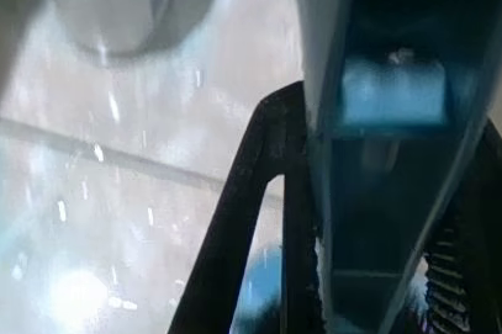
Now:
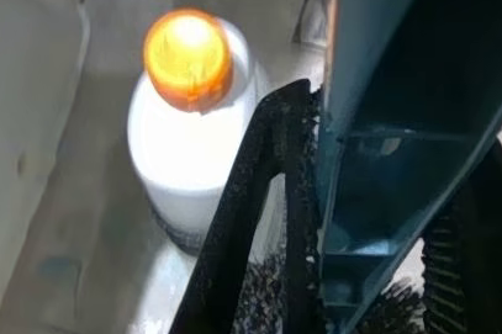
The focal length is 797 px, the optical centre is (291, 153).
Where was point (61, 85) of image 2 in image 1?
out of view
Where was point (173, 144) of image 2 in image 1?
out of view
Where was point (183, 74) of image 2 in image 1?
out of view
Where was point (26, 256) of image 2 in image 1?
out of view
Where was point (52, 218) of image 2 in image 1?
out of view
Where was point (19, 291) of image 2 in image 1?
out of view
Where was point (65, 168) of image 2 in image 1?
out of view
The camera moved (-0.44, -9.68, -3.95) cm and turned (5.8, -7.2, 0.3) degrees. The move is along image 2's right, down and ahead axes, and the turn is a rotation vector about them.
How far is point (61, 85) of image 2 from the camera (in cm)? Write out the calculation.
Match in image 1: out of view, so can't triangulate
Estimated depth ≈ 53.6 cm
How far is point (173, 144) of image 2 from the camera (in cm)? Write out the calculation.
Match in image 1: out of view, so can't triangulate
Estimated depth ≈ 31.3 cm
